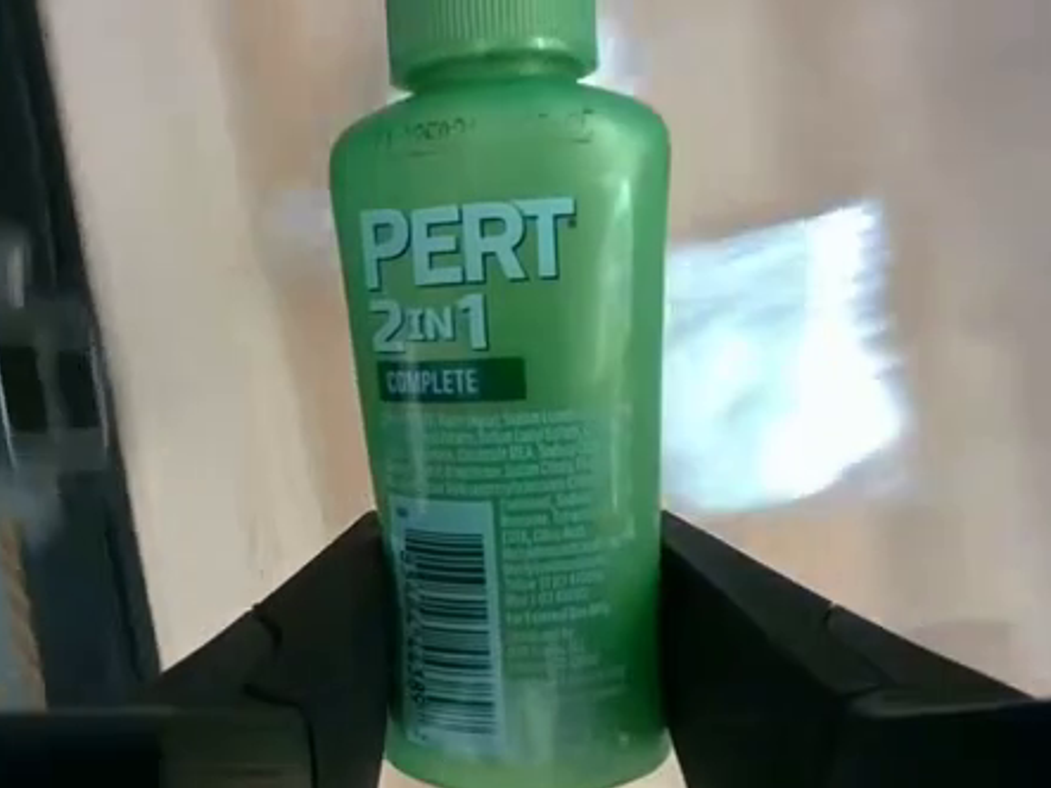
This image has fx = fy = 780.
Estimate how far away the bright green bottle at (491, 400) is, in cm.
8.6
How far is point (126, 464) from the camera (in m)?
0.264
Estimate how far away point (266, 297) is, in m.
0.256
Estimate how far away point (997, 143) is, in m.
0.225
